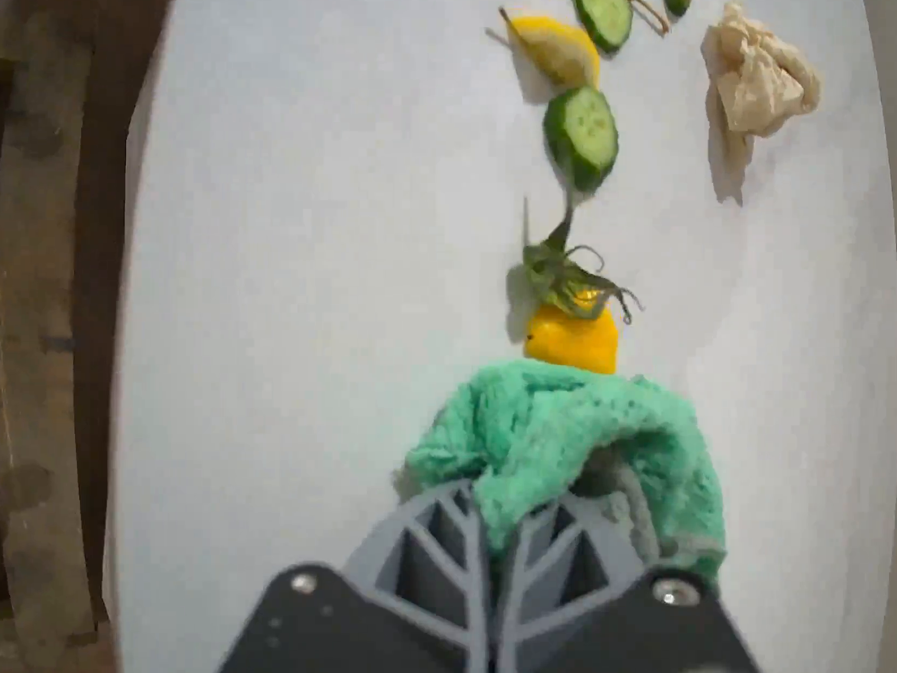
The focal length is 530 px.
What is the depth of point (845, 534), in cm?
40.6
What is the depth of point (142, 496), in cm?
7.5
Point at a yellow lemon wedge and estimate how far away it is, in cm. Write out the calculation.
Location: (555, 46)
Endpoints: (540, 70), (557, 20)
Size in the image = √((557 - 540)² + (70 - 20)²) = 53 px
Actual size ≈ 1.4 cm
Depth = focal length · actual size / size in the image = 530 · 1.4 / 53 = 14.0 cm
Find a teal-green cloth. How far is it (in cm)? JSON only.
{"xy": [551, 433], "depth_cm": 9.7}
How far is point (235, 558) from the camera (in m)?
0.08
